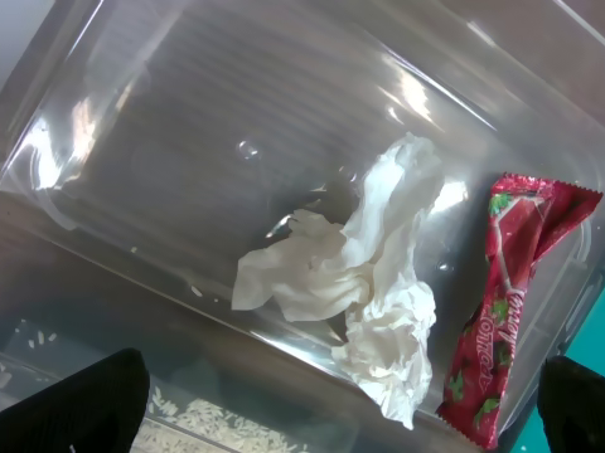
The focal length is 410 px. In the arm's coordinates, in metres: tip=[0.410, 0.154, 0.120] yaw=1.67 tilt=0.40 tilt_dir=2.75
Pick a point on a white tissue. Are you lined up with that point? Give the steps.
White tissue: at (337, 269)
Going straight down, the gripper lands at: (305, 285)
Gap right in the picture: about 0.011 m
Gap up in the picture: about 0.010 m
Picture right, in the arm's axes = (cos(yaw), sin(yaw)) = (cos(1.67), sin(1.67)) = (-0.099, 0.995)
Picture up, in the arm's axes = (-sin(yaw), cos(yaw)) = (-0.995, -0.099)
Move = gap right * picture right + gap up * picture up = 0.011 * (-0.099, 0.995) + 0.010 * (-0.995, -0.099) = (-0.011, 0.010) m
Goal = tip + move = (0.410, 0.154) + (-0.011, 0.010) = (0.399, 0.164) m
Distance to move = sqrt((-0.011)^2 + 0.010^2) = 0.015 m
Lined up (within 0.02 m)? 0.015 < 0.02, so yes
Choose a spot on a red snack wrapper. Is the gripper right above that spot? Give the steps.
Red snack wrapper: at (538, 206)
Going straight down, the gripper lands at: (305, 285)
Gap right in the picture: about 0.125 m
Gap up in the picture: about 0.034 m
Picture right, in the arm's axes = (cos(yaw), sin(yaw)) = (cos(1.67), sin(1.67)) = (-0.099, 0.995)
Picture up, in the arm's axes = (-sin(yaw), cos(yaw)) = (-0.995, -0.099)
Move = gap right * picture right + gap up * picture up = 0.125 * (-0.099, 0.995) + 0.034 * (-0.995, -0.099) = (-0.046, 0.121) m
Goal = tip + move = (0.410, 0.154) + (-0.046, 0.121) = (0.364, 0.275) m
Distance to move = sqrt((-0.046)^2 + 0.121^2) = 0.129 m
Lined up (within 0.02 m)? 0.129 >= 0.02, so no
